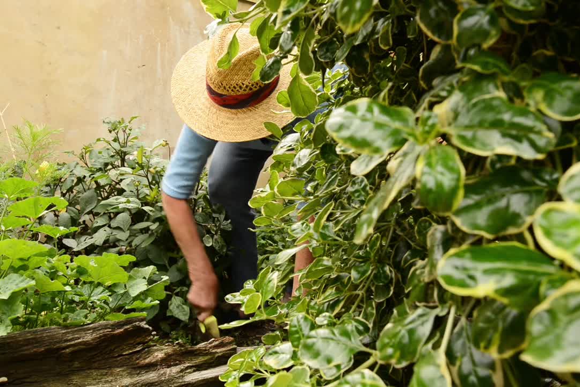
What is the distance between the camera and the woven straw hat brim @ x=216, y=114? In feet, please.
4.8 feet
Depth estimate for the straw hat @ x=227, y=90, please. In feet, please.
4.6 feet
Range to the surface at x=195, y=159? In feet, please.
5.0 feet
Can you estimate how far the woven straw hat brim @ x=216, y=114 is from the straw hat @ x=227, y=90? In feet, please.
0.3 feet
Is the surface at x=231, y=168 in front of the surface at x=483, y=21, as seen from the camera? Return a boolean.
false
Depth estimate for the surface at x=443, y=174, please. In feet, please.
1.6 feet
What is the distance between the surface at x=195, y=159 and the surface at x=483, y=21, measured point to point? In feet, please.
3.7 feet
